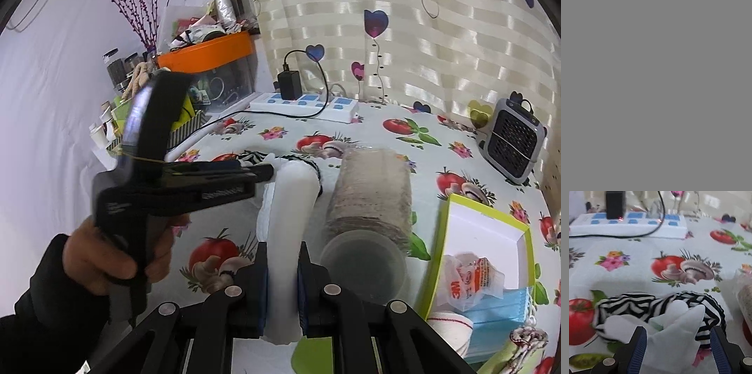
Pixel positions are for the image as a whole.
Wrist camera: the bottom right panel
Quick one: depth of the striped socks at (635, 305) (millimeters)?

Estimated at 166 millimeters.

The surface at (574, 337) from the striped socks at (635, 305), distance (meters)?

Around 0.084 meters.

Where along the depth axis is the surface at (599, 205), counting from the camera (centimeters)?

The surface at (599, 205) sits about 42.1 centimeters away.

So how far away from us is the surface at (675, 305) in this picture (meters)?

About 0.141 meters from the camera.

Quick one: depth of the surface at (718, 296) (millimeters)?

221 millimeters, roughly.

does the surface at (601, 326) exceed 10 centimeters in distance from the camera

Yes.

